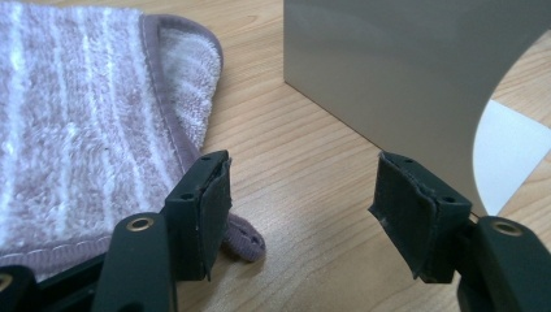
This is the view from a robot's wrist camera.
<question>towel visible? (Y/N)</question>
<answer>Y</answer>
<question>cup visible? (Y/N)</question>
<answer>N</answer>
<question>need distance point 43,22 to point 350,92
Measure in cm.</question>
<answer>15.5 cm</answer>
<question>For this image, is point 377,104 less than 30 cm away from the camera? (Y/N)</question>
<answer>Y</answer>
